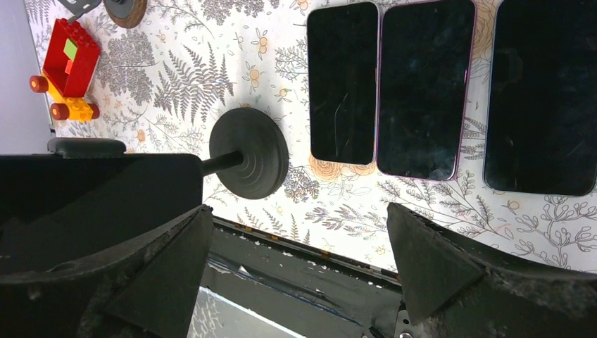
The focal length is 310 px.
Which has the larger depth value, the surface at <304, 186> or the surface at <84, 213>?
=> It's the surface at <304, 186>.
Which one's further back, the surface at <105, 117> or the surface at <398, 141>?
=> That would be the surface at <105, 117>.
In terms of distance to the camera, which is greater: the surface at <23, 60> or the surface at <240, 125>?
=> The surface at <23, 60> is deeper.
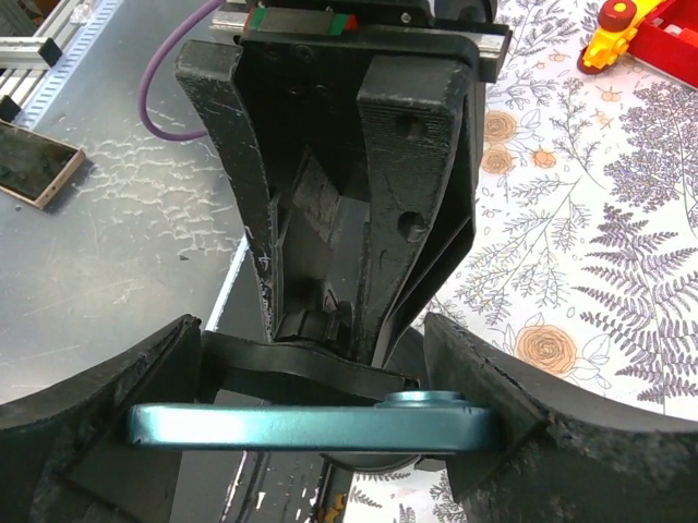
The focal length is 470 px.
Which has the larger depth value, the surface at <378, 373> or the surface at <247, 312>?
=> It's the surface at <247, 312>.
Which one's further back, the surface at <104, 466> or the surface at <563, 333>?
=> That would be the surface at <563, 333>.
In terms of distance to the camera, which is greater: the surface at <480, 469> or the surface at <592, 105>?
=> The surface at <592, 105> is deeper.
